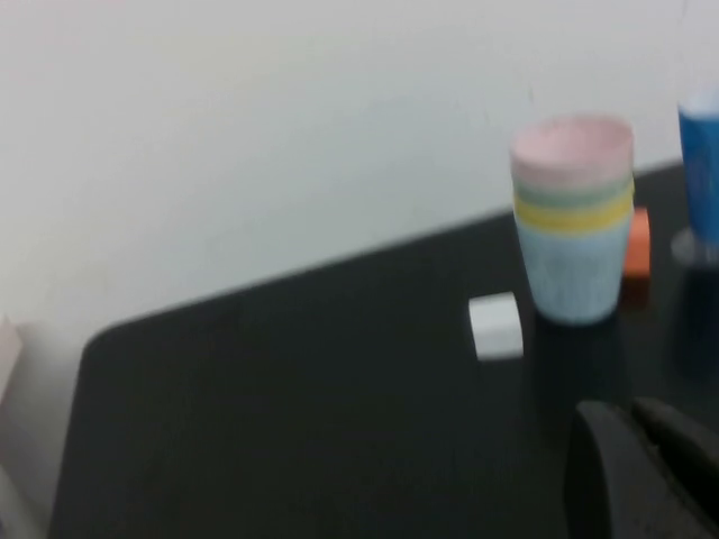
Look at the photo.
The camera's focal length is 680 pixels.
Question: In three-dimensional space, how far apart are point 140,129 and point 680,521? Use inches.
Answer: 22.0 inches

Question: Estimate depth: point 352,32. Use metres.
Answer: 0.566 metres

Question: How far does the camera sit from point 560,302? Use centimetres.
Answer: 50.6 centimetres

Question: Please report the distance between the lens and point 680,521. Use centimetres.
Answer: 7.9 centimetres

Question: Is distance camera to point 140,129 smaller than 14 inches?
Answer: no

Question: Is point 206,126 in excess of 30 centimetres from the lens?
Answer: yes

